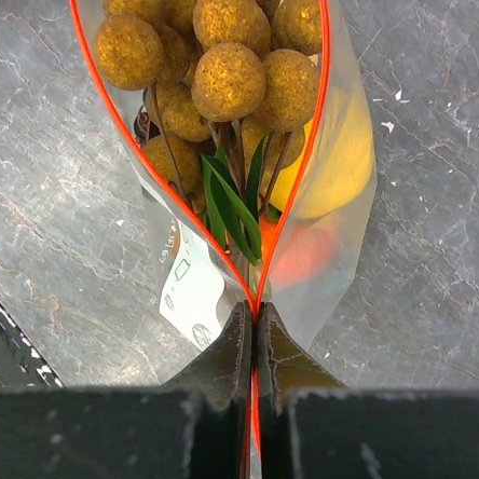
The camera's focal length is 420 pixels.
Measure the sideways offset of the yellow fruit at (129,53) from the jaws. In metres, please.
0.037 m left, approximately.
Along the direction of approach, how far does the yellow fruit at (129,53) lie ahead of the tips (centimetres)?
Estimated 4.5 cm.
